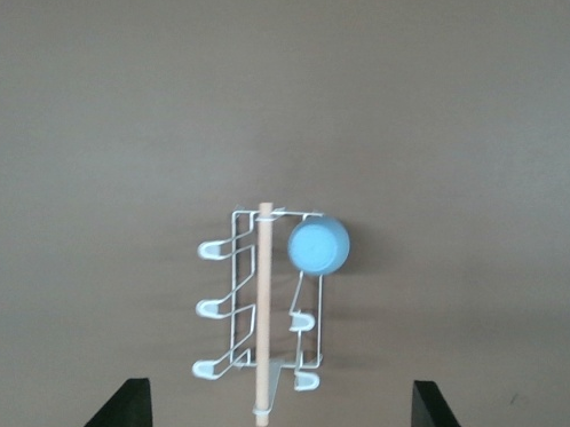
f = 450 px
Quick check: how far is the point at (339, 355) from the point at (119, 29)? Report lengths in centimetres.
=> 57.5
Is the point at (266, 358) more distant from the camera than 30 cm? Yes or no?
=> yes
I want to know how far the point at (366, 338) is from the point at (479, 273). Report lengths in centimetres.
=> 19.1
Now find how far the point at (266, 358) is from the point at (384, 82). Report lengths in centimetres.
=> 41.2
Please report the distance between the lens and the point at (384, 82). Report lengths in centimetres.
=> 63.7
Depth of the point at (366, 338) from the viewer? Report lengths in centimetres.
=> 64.6
